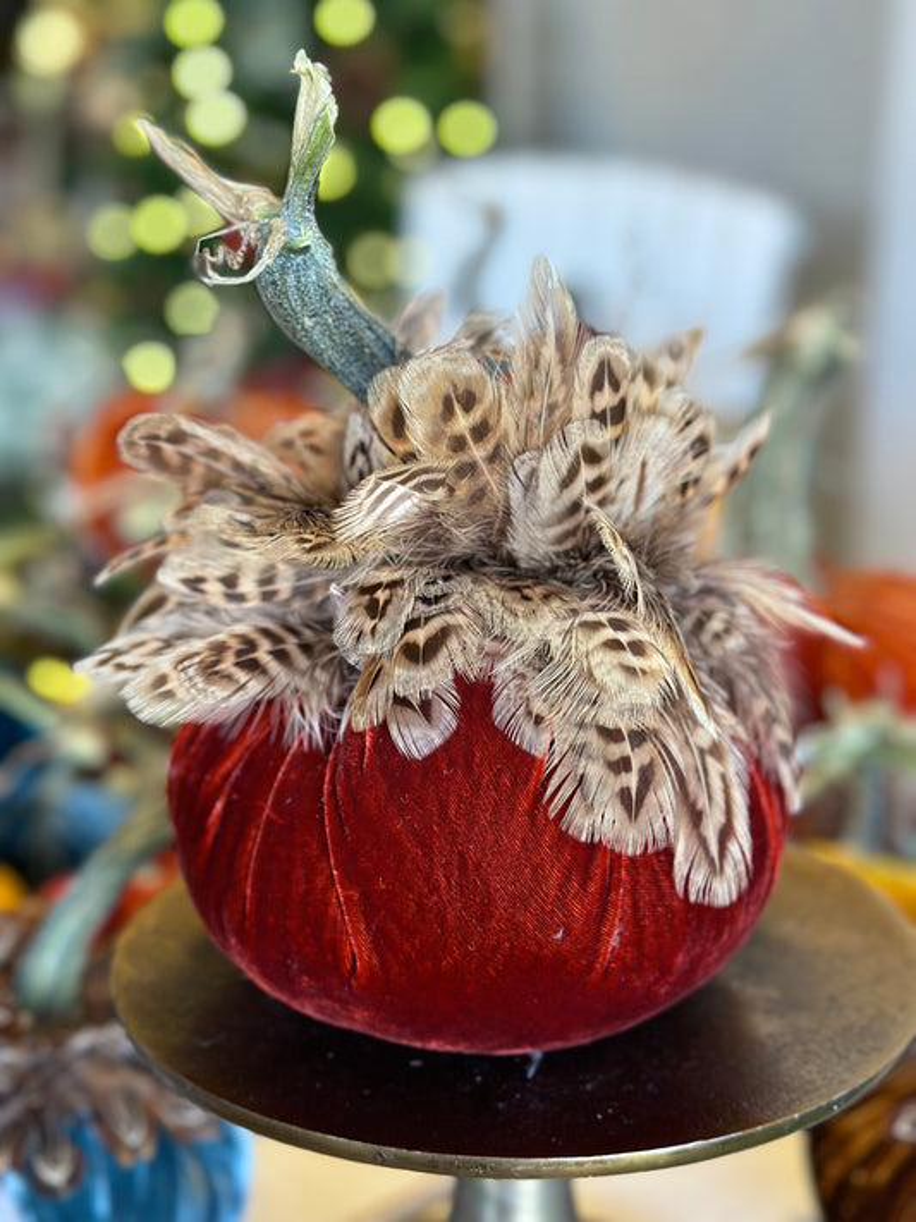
A straight line from the pumpkin stem at x=291, y=244 to point x=361, y=903 would be 5.1 inches long.
In camera coordinates, point x=205, y=875 has a depth of 17.9 inches.
The actual distance between the burgundy velvet pumpkin at x=439, y=891 and the decorative gourd at x=458, y=662 is close to 1.8 inches.
The z-distance from the camera to the pumpkin stem at x=291, y=244 is 16.5 inches.
The distance between the lens and the decorative gourd at x=458, y=662 is 16.6 inches.
In this image, the depth of the burgundy velvet pumpkin at x=439, y=891 is roughly 16.8 inches.
